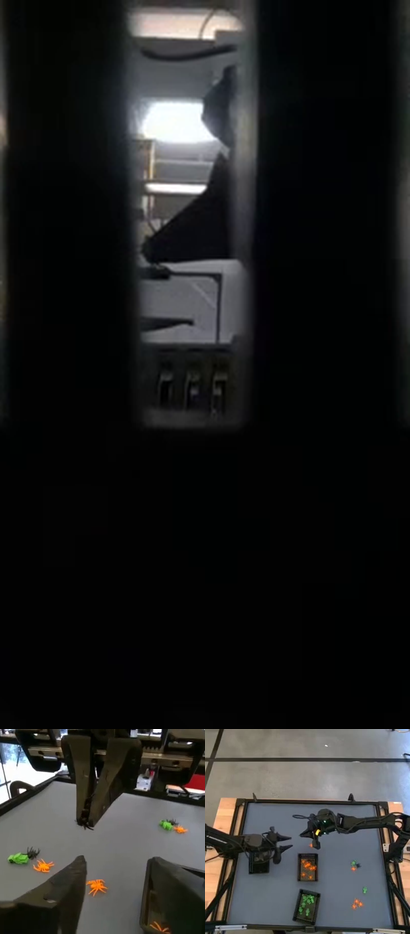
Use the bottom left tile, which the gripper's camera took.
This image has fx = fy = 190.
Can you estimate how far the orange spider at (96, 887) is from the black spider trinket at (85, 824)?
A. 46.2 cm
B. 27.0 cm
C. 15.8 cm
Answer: C
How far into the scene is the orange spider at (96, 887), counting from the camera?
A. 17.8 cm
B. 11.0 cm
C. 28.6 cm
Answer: C
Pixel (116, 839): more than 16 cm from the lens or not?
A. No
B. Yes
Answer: B
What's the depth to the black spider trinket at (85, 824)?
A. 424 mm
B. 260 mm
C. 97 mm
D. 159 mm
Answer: D
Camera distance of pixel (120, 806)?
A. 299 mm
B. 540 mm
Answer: B
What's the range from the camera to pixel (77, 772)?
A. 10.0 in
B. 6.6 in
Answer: B
